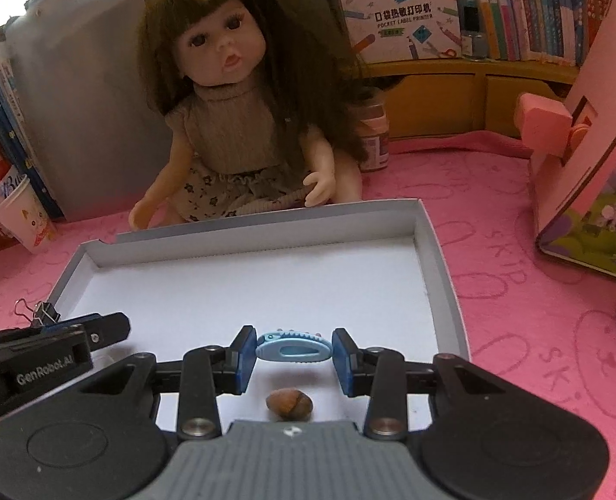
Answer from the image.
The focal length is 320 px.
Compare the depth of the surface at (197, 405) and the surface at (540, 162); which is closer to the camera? surface at (197, 405)
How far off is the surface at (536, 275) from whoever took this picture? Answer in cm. 18.6
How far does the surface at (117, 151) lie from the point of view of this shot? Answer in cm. 33.1
